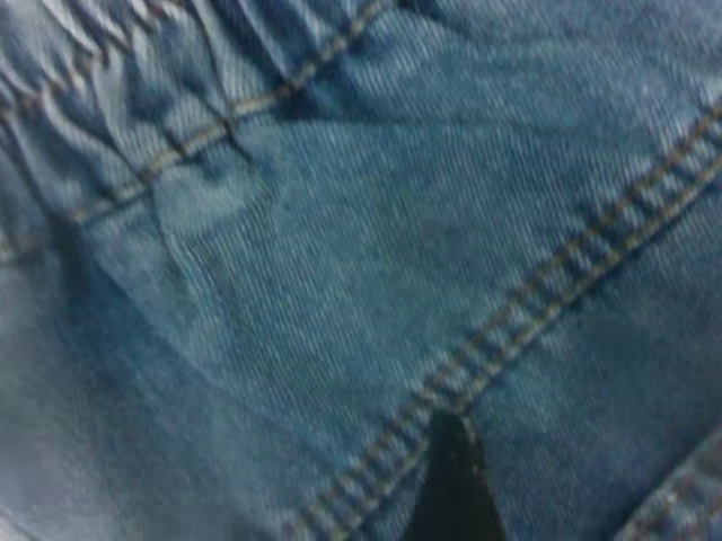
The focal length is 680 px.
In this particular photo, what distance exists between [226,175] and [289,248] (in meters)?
0.024

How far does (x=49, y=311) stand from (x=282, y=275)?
0.062 meters

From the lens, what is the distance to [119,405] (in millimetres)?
174

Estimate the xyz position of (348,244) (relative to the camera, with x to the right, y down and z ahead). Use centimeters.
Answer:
(-0.2, -0.8, 16.6)

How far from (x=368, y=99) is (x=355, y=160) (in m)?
0.015

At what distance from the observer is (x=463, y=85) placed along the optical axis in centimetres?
16.4

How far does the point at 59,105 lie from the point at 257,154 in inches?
2.12

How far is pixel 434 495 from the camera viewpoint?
0.313 feet

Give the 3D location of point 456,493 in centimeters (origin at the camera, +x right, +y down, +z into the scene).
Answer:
(1.4, 3.0, 9.6)

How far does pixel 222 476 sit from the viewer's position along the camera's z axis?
16.8cm

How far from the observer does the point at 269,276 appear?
16.7 cm

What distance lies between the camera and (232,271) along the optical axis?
0.549 ft

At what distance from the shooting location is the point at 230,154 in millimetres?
170

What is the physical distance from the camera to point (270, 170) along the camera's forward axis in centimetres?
16.8

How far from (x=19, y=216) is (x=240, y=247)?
60 mm

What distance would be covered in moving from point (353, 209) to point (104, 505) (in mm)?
96

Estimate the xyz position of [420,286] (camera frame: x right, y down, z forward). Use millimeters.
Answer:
(15, 2, 163)

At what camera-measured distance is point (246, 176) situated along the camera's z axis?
0.553ft
